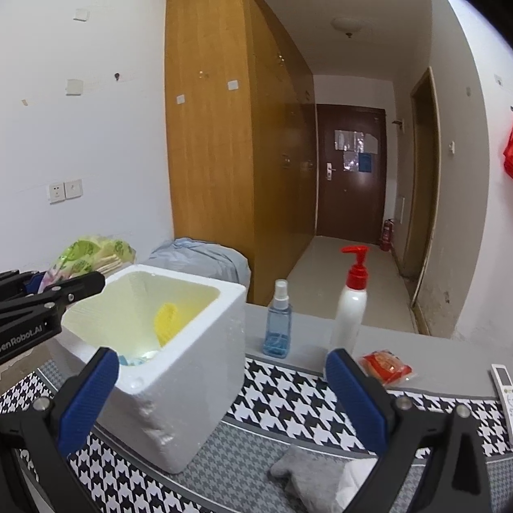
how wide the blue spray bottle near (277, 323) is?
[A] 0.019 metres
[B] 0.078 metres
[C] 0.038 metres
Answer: [C]
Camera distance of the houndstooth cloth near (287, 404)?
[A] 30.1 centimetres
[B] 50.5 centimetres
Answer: [A]
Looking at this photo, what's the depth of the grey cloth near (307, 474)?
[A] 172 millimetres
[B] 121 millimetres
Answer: [A]
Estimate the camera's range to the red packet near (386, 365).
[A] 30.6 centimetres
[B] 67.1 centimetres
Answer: [A]
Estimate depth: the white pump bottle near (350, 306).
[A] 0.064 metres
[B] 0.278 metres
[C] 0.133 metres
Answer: [B]
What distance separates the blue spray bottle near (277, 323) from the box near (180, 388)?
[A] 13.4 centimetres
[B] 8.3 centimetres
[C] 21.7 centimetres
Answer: [C]
